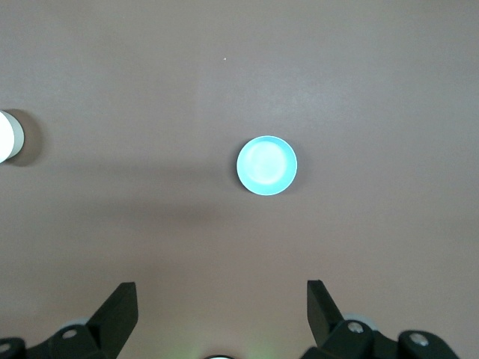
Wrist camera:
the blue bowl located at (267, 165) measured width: 0.124 m
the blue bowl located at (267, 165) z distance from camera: 0.609 m
